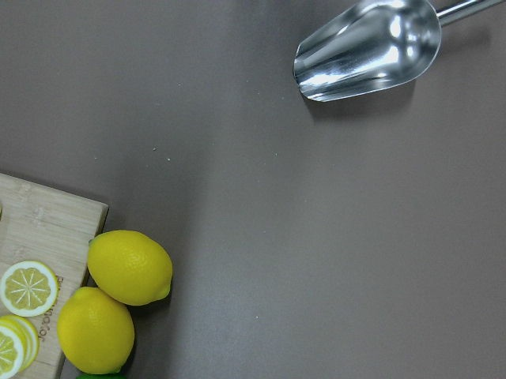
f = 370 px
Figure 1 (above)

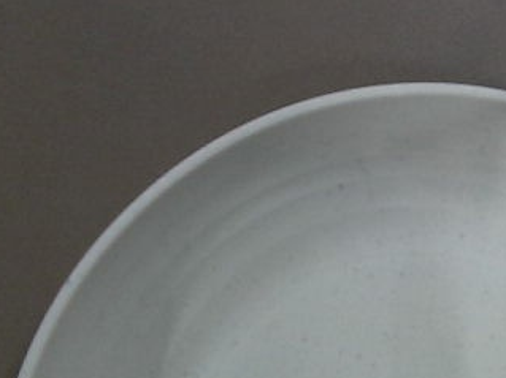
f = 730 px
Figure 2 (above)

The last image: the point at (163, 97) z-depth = 0.20 m.
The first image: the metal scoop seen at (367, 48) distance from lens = 0.39 m.
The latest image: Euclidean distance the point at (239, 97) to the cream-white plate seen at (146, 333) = 0.07 m.
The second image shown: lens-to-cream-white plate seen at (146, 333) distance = 0.18 m.
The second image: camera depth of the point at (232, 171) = 0.18 m.
